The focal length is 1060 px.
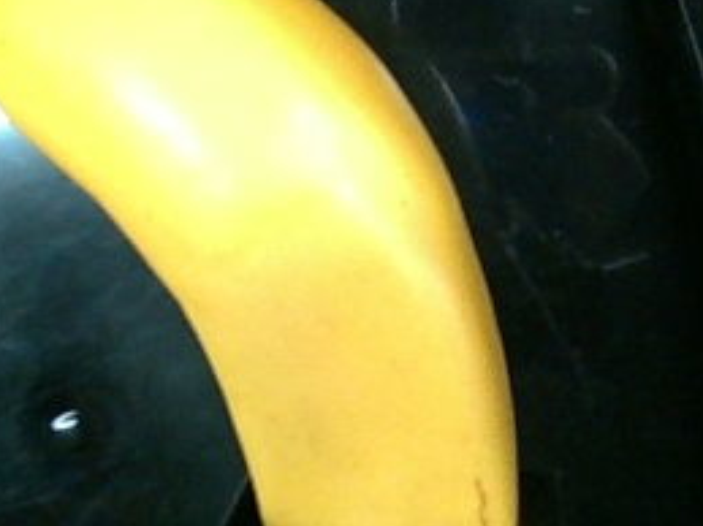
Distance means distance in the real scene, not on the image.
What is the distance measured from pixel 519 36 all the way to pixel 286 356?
0.106 metres

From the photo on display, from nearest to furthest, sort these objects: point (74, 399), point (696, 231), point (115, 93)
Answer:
point (115, 93) → point (696, 231) → point (74, 399)

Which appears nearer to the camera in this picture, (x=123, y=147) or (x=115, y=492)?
(x=123, y=147)

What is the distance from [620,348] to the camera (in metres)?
0.216

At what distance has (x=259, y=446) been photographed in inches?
5.30

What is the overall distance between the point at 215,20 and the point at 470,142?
9.8cm

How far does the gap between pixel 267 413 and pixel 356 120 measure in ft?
0.123

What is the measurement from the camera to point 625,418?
0.218 meters

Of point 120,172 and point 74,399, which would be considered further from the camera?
point 74,399

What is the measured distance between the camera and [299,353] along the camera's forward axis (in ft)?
0.418

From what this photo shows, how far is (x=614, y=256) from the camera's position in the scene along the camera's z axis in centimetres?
21.3

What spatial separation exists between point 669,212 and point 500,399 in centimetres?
9.1

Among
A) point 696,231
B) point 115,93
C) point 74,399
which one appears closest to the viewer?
point 115,93

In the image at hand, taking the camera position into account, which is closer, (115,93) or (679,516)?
(115,93)

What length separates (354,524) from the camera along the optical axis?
133 millimetres

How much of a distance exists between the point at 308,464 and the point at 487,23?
0.361ft

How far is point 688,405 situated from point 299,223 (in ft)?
0.410

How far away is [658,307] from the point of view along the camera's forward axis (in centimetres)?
21.3

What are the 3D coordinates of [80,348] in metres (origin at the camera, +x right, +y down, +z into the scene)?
(-0.057, 0.017, 0.232)

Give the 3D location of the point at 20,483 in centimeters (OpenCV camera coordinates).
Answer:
(-7.0, 4.7, 23.9)

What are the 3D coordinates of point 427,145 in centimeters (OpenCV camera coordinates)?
(1.0, -1.5, 13.3)

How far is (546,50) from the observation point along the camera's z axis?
20.7 cm

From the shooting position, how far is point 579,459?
221mm
